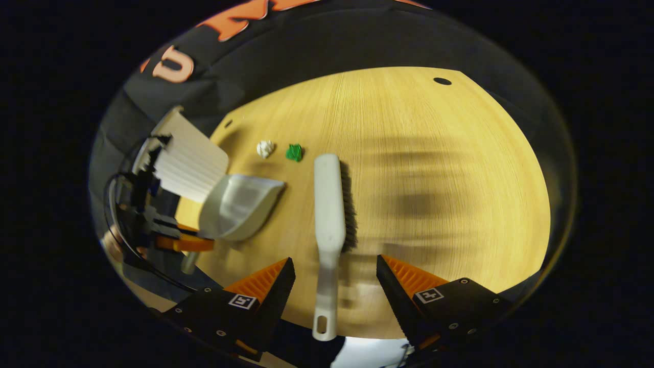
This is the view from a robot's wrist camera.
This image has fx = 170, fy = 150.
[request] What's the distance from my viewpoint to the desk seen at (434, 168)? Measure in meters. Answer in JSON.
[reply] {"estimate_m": 0.200}
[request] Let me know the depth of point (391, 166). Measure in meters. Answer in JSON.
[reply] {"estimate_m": 0.228}
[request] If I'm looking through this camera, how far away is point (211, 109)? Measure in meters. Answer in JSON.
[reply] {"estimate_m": 0.550}
